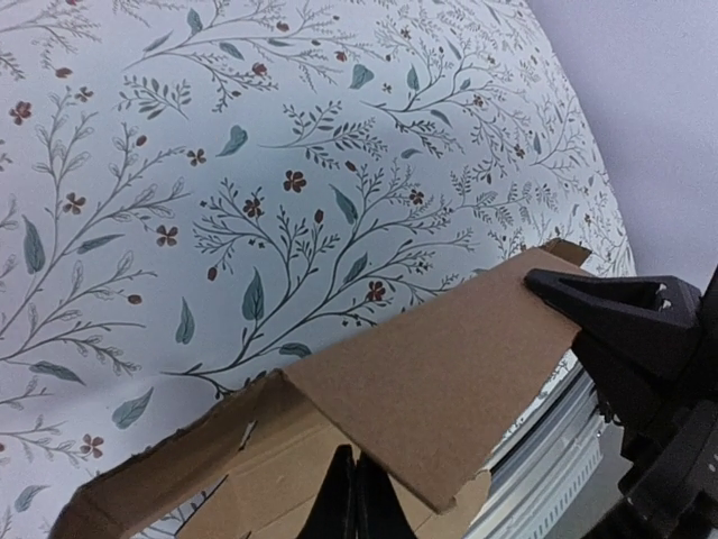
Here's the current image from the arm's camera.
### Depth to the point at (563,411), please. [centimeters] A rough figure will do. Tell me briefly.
Along the camera's viewing axis, the point at (563,411) is 37 centimeters out.

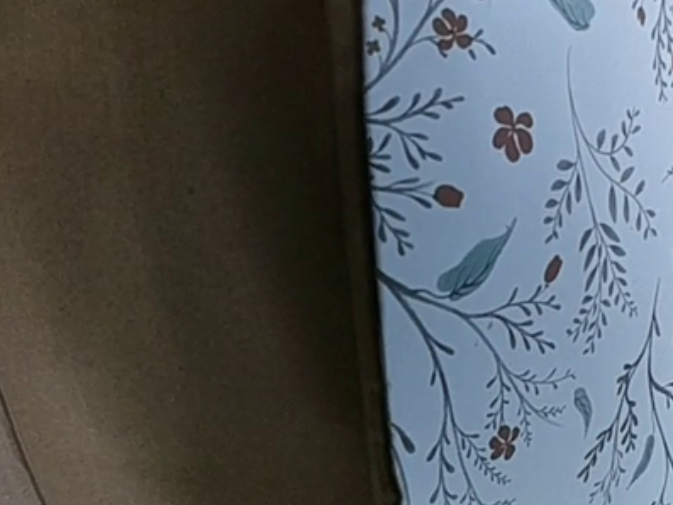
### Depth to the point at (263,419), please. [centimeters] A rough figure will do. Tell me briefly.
Along the camera's viewing axis, the point at (263,419) is 13 centimeters out.

